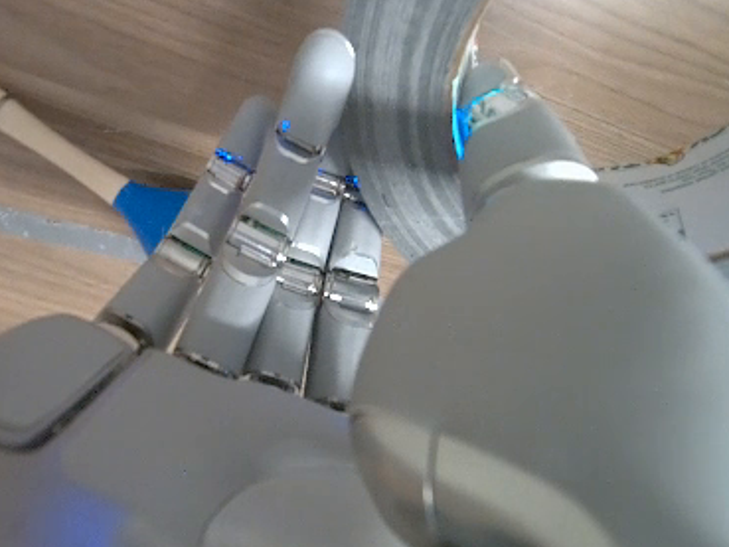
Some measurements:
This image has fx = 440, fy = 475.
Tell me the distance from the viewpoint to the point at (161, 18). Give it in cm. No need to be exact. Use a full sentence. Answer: The camera sees the point at (161, 18) at a depth of 18 cm.
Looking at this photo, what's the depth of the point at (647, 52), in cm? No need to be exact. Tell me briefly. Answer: The point at (647, 52) is at a depth of 25 cm.
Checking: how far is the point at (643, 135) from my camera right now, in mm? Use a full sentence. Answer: The estimated depth of the point at (643, 135) from the camera is 275 mm.
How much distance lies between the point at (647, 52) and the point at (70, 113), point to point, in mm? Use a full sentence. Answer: The Euclidean distance from the point at (647, 52) to the point at (70, 113) measures 283 mm.
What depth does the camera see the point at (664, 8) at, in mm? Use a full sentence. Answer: The camera is separated from the point at (664, 8) by 237 mm.
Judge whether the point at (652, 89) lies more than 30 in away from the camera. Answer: no
